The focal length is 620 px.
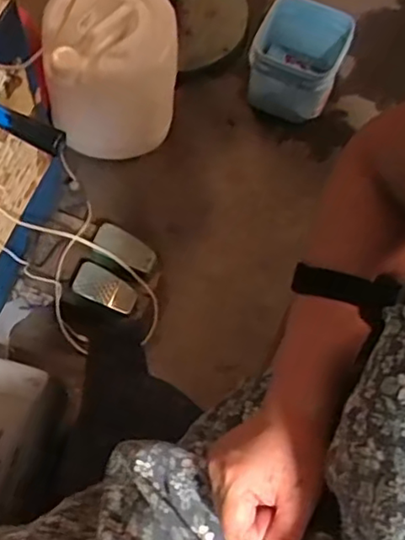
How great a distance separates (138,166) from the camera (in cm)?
155.5

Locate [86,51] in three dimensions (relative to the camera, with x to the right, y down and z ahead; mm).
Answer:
(-262, -487, 1382)

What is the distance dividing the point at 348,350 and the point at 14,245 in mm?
976

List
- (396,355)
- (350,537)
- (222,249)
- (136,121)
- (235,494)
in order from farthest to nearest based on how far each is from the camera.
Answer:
(222,249), (136,121), (235,494), (350,537), (396,355)

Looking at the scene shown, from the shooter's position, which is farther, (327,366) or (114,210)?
(114,210)

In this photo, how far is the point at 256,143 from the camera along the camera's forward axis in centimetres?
162.9

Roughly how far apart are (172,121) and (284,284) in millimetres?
484

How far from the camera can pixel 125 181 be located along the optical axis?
1541 millimetres

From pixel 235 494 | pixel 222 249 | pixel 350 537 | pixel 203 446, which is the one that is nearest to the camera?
pixel 350 537

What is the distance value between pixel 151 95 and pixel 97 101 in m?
0.132

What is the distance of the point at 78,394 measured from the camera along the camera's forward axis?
1.318m

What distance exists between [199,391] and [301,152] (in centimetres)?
70.6

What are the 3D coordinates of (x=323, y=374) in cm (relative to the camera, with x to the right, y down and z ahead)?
(9.0, 7.9, 47.3)

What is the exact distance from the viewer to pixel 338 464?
38.7 centimetres

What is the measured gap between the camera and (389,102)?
1.766m

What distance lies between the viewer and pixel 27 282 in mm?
1390

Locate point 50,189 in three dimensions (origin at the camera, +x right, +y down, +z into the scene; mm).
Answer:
(-356, -190, 1425)

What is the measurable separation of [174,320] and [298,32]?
2.823ft

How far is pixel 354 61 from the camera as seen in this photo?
5.600 ft

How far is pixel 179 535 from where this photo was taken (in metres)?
0.472

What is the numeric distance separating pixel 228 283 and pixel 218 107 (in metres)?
0.461

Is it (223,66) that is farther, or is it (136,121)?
(223,66)

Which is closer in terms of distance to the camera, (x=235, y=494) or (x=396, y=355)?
(x=396, y=355)
